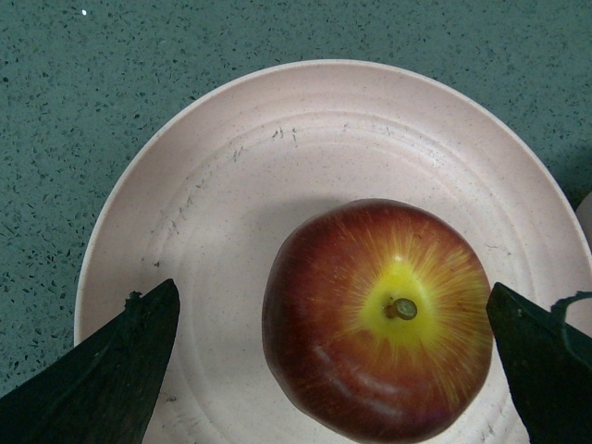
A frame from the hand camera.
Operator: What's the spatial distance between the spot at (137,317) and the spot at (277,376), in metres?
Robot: Estimated: 0.050 metres.
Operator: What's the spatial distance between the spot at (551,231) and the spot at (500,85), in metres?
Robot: Estimated: 0.101 metres.
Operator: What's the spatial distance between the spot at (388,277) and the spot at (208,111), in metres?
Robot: Estimated: 0.110 metres.
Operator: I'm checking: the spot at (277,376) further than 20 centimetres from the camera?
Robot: No.
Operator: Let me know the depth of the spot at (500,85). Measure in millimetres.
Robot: 226 millimetres.
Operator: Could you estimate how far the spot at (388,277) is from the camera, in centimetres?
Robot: It's about 10.7 centimetres away.
